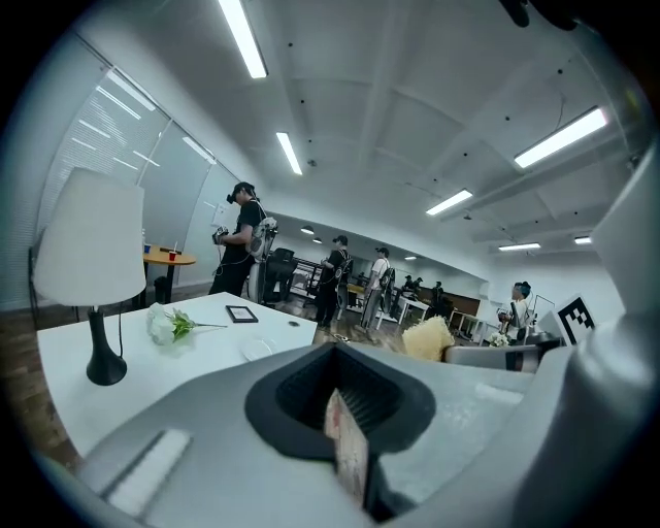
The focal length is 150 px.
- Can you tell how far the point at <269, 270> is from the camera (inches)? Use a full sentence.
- The point at <269, 270> sits 82.5 in from the camera.
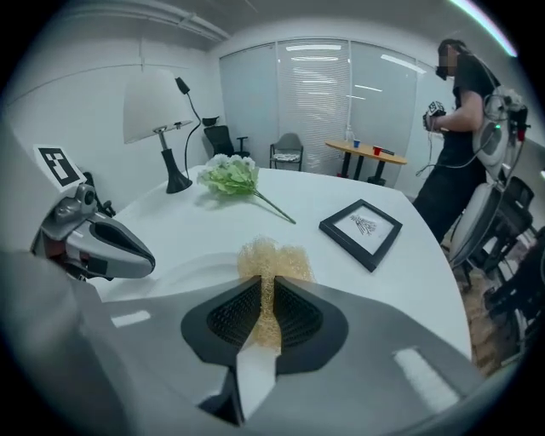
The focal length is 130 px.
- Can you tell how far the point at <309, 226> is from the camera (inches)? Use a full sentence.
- The point at <309, 226> sits 8.8 in from the camera.
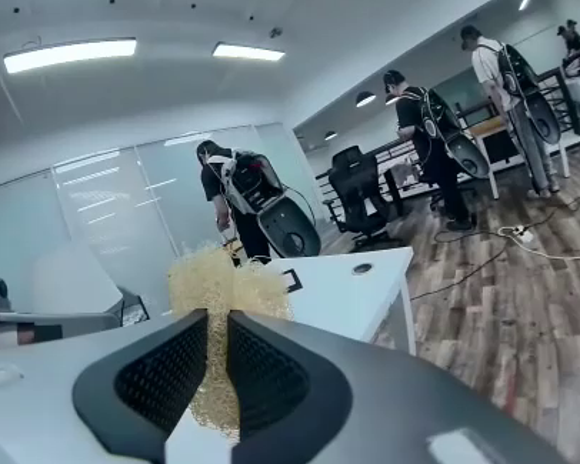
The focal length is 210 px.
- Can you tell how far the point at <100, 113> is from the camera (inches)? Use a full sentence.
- The point at <100, 113> sits 68.9 in from the camera.
